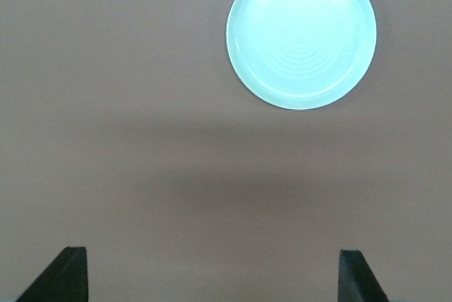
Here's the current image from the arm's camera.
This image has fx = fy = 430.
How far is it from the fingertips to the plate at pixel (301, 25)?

40.5 cm

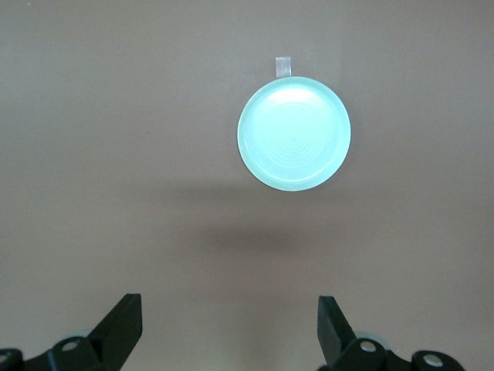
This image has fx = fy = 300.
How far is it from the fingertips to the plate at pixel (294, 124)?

37.8 cm

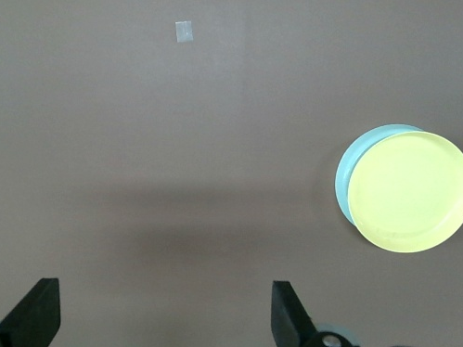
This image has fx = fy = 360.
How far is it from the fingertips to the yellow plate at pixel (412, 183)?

44.1 cm

